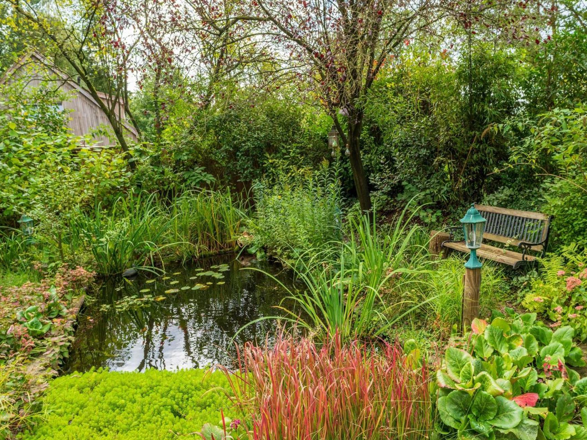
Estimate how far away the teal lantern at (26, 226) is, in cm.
540.2
